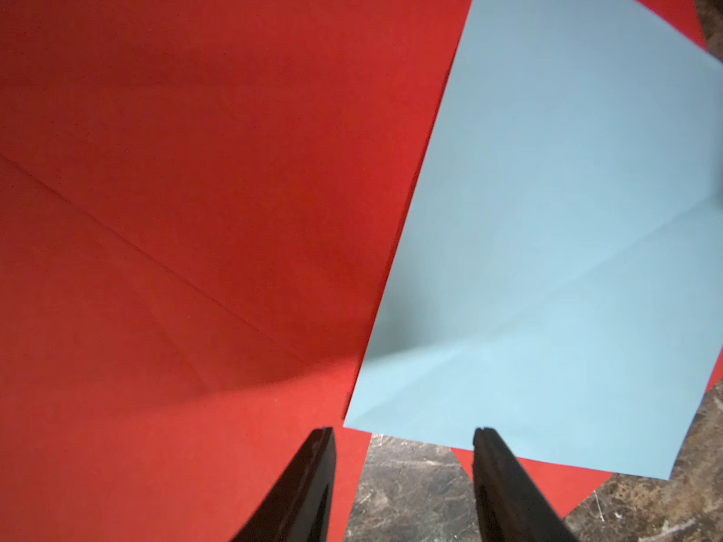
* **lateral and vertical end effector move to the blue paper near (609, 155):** 8.9 centimetres to the right, then 7.1 centimetres up.
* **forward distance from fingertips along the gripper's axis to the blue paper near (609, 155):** 7.5 centimetres.
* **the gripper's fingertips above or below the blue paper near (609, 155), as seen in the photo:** Below.
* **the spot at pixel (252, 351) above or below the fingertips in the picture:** Above.
